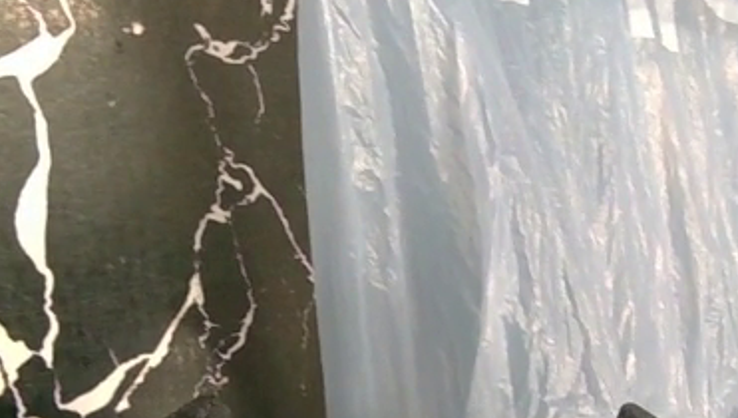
Which is farther away in this picture, pixel (659, 190) or pixel (187, 66)?
A. pixel (187, 66)
B. pixel (659, 190)
-> B
How far off is pixel (649, 28) from whoever took this picture?
A. 713 millimetres
B. 148 millimetres
C. 250 millimetres
D. 422 millimetres
-> C
Check whether the distance from the camera to pixel (667, 52) exceeds 100 millimetres.
A. Yes
B. No
-> A
Along the viewing direction, how far away is pixel (249, 275)?
A. 108 millimetres
B. 216 millimetres
-> B
